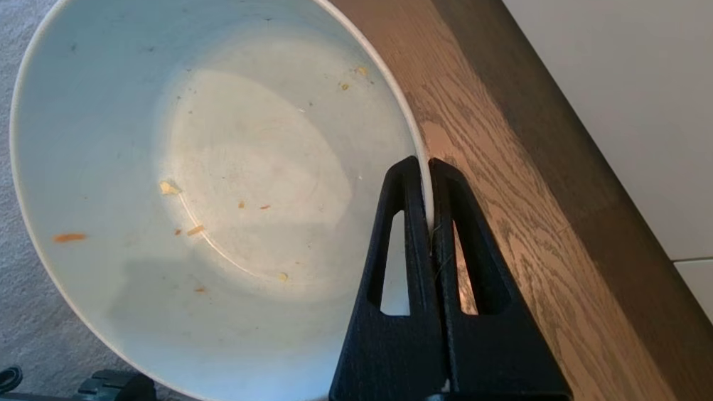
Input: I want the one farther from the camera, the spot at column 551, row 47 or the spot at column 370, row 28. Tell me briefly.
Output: the spot at column 370, row 28
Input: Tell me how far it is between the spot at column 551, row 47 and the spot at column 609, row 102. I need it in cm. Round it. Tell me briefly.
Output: 11 cm or so.
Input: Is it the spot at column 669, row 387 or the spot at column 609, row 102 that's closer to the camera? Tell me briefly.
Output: The spot at column 609, row 102, it seems.
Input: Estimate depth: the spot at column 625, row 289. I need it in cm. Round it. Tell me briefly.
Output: Somewhere near 66 cm.
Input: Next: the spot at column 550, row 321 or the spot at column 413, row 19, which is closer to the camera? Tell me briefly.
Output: the spot at column 550, row 321
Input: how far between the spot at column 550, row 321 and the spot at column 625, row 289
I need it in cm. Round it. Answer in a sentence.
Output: I get 13 cm.
